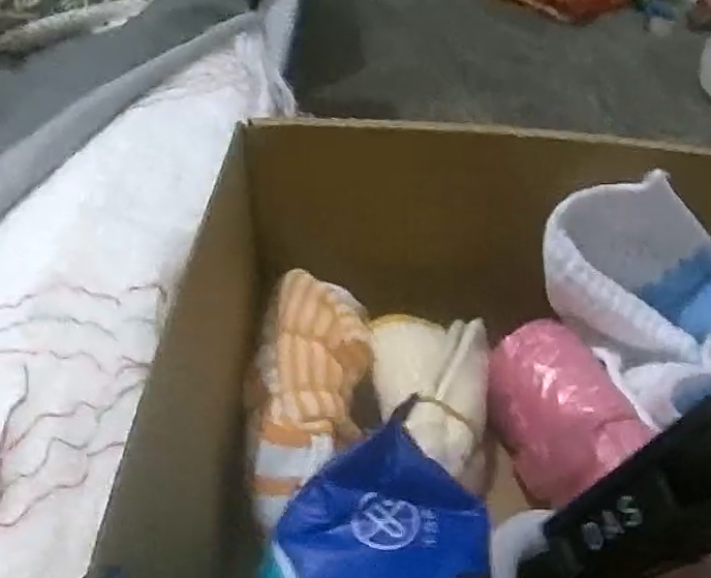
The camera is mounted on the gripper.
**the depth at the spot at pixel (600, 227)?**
Around 288 millimeters.

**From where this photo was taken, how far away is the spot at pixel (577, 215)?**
Close to 285 millimeters.

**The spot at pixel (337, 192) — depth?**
Close to 297 millimeters.

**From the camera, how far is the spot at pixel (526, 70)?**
About 1626 millimeters.

